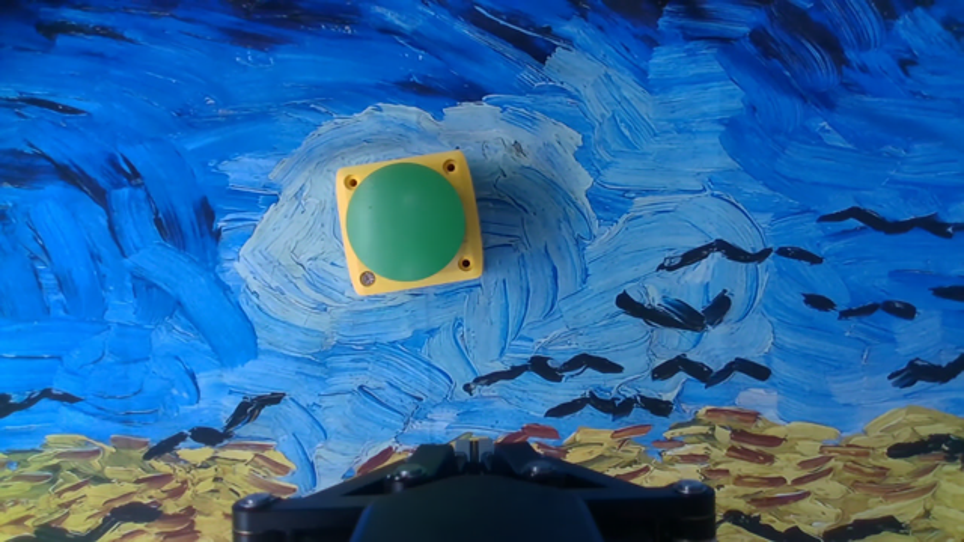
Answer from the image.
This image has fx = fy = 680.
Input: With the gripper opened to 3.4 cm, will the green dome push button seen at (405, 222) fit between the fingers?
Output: no
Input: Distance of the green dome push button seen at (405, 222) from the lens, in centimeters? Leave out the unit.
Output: 34.1
